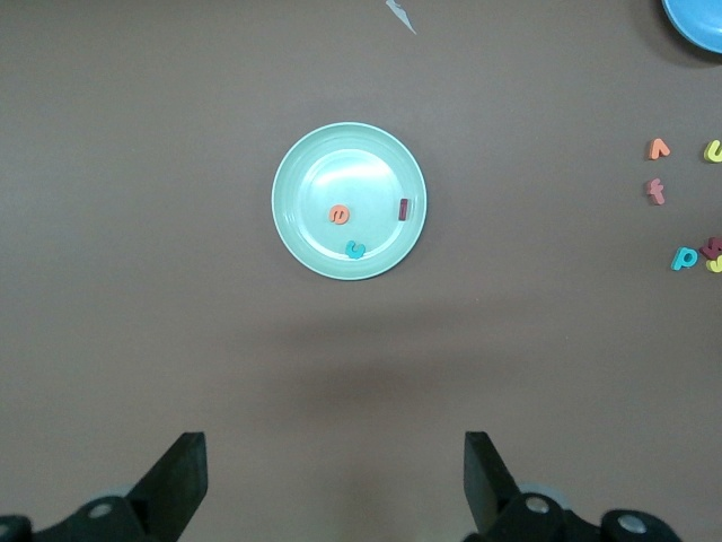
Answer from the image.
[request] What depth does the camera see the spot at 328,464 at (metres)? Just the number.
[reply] 0.631
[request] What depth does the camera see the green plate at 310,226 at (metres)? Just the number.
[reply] 0.577
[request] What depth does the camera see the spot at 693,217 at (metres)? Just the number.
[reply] 0.566
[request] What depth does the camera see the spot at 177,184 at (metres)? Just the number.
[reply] 0.582
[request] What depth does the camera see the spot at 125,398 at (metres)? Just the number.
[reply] 0.628
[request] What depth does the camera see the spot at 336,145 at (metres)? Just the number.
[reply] 0.562
